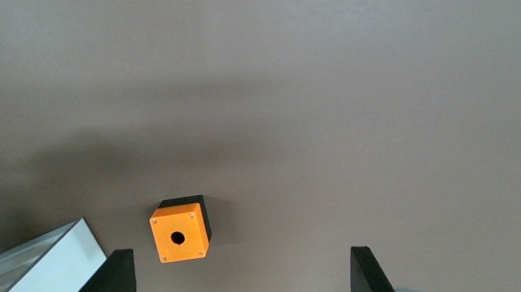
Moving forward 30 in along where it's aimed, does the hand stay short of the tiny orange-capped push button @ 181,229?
no
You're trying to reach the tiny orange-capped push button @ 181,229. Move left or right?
left
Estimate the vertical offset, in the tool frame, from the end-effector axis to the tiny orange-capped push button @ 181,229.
down: 6.0 in
